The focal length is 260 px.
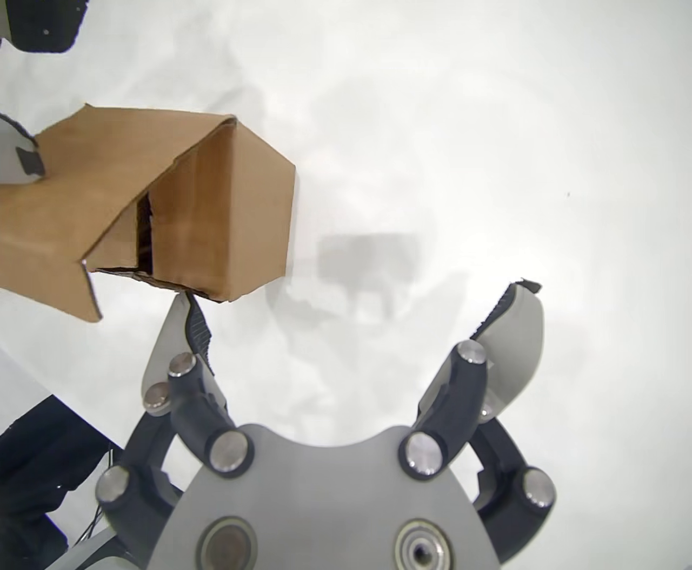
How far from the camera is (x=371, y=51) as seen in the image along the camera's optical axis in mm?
159

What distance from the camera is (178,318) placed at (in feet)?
0.325

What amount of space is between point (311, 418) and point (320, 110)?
23.4 centimetres

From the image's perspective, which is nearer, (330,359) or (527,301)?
(527,301)

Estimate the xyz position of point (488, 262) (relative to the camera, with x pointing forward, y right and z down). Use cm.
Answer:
(17.0, 10.0, -0.6)

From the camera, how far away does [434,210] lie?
6.68 inches

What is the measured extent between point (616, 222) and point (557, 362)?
101mm

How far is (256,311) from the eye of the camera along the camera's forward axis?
0.204m

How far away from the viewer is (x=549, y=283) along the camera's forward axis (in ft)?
0.543

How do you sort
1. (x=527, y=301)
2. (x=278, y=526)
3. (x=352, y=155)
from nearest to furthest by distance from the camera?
(x=278, y=526)
(x=527, y=301)
(x=352, y=155)

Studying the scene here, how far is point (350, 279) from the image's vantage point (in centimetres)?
18.7

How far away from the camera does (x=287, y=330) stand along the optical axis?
20.3cm

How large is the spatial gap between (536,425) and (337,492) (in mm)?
212

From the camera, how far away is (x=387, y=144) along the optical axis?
16.7 centimetres

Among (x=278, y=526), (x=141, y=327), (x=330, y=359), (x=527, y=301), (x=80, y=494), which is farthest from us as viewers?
(x=80, y=494)

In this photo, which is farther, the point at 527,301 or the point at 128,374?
the point at 128,374

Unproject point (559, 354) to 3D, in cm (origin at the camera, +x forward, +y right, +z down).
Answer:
(17.2, 15.5, 5.8)

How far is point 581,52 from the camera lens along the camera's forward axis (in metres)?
0.139

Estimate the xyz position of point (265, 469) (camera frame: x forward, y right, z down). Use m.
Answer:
(0.055, -0.016, 0.043)

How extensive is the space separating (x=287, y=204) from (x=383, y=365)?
0.136m

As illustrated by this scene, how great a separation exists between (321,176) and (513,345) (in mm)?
149

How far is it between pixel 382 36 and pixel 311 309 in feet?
0.617

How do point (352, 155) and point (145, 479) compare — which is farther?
point (352, 155)
